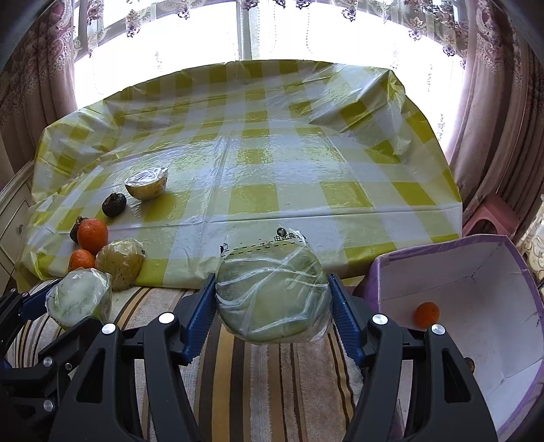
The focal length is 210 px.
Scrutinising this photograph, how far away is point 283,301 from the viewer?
0.098m

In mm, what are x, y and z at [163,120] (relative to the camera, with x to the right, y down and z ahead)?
(-324, -311, 501)

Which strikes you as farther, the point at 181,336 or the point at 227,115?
the point at 227,115

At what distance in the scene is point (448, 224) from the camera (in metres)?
0.205

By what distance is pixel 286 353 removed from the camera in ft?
0.419

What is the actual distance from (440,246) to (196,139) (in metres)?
0.464

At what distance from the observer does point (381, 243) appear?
19.2cm

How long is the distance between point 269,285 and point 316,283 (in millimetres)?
24

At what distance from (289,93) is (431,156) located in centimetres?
40.9

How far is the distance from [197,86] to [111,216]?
517 mm

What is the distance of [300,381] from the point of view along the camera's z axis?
0.362 ft

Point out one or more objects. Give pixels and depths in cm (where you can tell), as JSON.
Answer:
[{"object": "purple box", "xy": [493, 272]}, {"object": "pink stool", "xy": [493, 218]}, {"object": "low table", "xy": [374, 170], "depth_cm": 29.4}, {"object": "clear bag", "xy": [272, 299]}, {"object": "white cabinet", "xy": [14, 211]}, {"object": "striped rug", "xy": [255, 374], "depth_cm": 11.0}]

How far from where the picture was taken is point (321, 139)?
37.1cm

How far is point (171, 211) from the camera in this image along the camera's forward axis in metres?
0.236

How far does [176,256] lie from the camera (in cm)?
18.9

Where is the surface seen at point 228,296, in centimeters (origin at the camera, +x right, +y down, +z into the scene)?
(-2.2, 3.5, 9.8)

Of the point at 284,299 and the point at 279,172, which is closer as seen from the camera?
the point at 284,299

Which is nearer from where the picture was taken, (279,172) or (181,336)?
(181,336)
